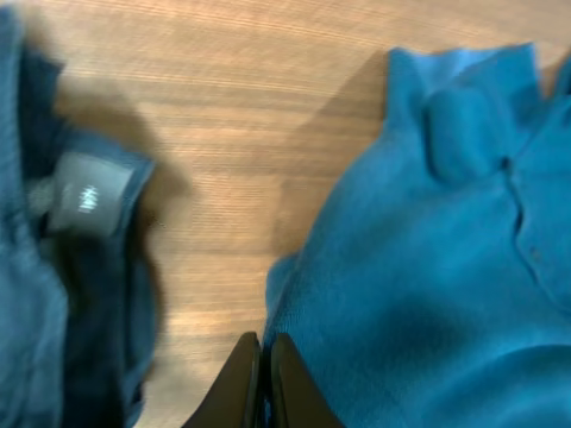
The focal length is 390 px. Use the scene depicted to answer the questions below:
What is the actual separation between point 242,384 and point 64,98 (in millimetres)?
216

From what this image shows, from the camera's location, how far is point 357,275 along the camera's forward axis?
25.9cm

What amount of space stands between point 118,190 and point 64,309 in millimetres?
57

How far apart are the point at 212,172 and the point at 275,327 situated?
0.10 meters

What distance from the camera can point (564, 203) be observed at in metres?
0.33

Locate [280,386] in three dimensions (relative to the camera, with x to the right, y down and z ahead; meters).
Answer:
(-0.001, 0.030, 0.067)

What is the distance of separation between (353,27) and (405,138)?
0.293 feet

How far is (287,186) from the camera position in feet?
0.85

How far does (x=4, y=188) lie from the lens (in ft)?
0.41

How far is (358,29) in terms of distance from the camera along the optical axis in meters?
0.28

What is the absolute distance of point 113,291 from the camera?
188 millimetres

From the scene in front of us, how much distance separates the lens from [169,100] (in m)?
0.24

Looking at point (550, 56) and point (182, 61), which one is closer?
point (182, 61)

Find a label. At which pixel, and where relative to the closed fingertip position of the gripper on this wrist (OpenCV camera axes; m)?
(85, 195), offset (-0.083, -0.042, 0.071)

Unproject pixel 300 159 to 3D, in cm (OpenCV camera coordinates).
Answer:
(1.0, -3.7, 26.5)

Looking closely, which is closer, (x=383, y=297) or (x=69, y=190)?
(x=69, y=190)

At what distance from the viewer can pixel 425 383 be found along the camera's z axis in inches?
9.96

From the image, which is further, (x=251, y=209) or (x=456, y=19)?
(x=456, y=19)
